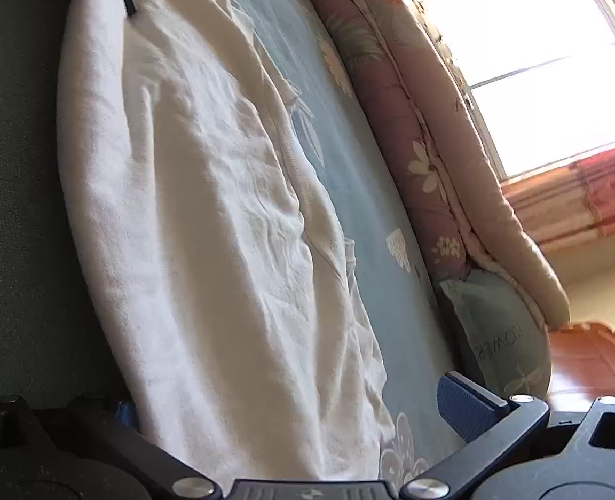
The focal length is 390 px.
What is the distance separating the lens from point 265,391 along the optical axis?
17.0 cm

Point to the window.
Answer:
[538,48]

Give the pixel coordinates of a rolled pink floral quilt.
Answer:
[410, 128]

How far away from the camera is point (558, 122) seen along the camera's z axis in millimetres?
2113

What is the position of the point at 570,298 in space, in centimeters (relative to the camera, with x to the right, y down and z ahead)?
(150.5, 25.1, 190.3)

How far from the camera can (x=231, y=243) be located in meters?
0.181

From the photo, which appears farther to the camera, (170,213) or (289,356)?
(289,356)

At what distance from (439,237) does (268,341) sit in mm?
716

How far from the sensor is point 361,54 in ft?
2.750

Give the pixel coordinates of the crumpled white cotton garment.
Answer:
[218, 213]

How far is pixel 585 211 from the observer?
1.957m

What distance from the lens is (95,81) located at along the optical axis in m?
0.128

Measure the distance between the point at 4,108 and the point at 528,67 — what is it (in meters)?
2.791

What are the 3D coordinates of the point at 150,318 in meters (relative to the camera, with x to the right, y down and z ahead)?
(-0.055, 0.023, 0.130)

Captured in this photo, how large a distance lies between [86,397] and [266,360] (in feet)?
0.330

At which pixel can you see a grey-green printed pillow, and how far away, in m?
(501, 336), 0.690 m

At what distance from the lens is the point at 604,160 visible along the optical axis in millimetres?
1854

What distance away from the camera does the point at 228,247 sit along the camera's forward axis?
179 mm

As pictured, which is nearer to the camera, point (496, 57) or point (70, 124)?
point (70, 124)

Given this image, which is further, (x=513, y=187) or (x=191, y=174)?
(x=513, y=187)

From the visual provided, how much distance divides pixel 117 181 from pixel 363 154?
20.91 inches
